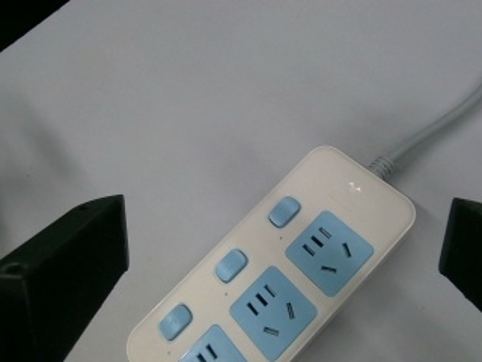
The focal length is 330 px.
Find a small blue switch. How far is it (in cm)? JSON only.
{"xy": [286, 208], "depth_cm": 18.7}
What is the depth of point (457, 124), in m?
0.214
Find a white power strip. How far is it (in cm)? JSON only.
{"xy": [255, 300], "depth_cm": 17.1}
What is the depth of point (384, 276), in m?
0.187
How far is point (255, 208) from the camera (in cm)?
19.4
